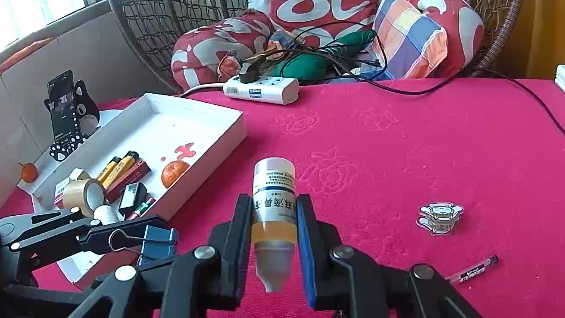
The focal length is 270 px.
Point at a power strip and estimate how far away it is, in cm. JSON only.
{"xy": [261, 91], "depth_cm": 42.2}
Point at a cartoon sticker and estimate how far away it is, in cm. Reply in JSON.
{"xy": [440, 217], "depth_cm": 18.7}
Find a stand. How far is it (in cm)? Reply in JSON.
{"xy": [86, 103], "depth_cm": 46.1}
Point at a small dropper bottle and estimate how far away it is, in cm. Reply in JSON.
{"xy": [274, 220], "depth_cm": 10.5}
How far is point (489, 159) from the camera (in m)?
0.228
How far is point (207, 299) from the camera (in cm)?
6.6
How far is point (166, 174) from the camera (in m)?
0.294
